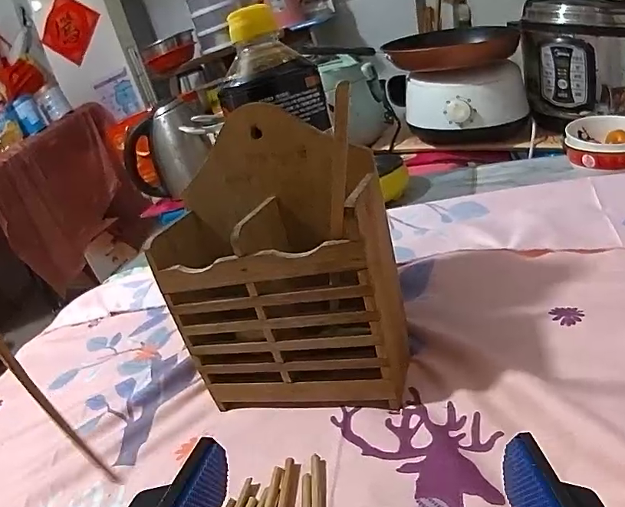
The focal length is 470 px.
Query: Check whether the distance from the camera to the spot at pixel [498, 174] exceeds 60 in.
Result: no
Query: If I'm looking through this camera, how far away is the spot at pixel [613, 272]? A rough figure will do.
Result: 0.33 m or so.
